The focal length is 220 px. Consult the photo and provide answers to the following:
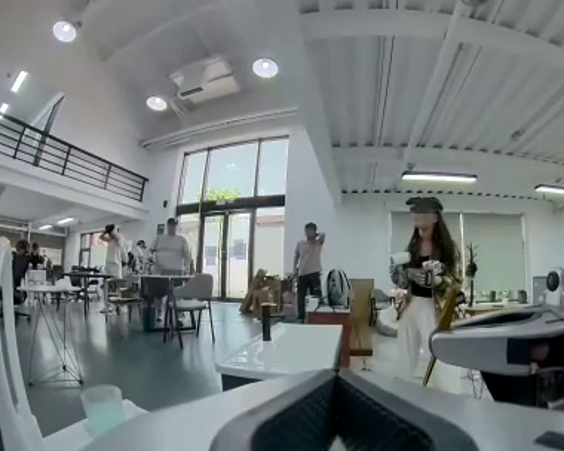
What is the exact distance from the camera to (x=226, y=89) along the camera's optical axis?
209.06 inches

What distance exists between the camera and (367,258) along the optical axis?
14.721 feet

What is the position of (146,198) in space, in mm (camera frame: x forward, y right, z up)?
(6224, -3850, 843)

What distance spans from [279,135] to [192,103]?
2.558m

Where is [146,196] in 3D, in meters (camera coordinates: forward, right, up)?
(6.234, -3.857, 0.886)

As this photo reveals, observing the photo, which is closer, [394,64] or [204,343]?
[394,64]

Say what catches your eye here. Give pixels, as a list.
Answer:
- cup (100, 407)

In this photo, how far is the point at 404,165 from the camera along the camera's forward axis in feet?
10.540

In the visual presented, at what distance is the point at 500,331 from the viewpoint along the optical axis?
3.62 inches

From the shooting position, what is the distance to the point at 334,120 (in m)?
2.616

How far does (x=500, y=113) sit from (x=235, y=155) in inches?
226.58

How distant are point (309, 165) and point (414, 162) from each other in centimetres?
252.6

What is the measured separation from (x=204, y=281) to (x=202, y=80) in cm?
433.5

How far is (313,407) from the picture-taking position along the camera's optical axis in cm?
6.8

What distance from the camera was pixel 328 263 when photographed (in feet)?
15.264

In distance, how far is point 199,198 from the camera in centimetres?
619.5

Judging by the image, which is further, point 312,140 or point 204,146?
point 204,146

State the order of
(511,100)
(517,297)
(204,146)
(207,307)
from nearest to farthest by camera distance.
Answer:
(511,100) < (207,307) < (517,297) < (204,146)
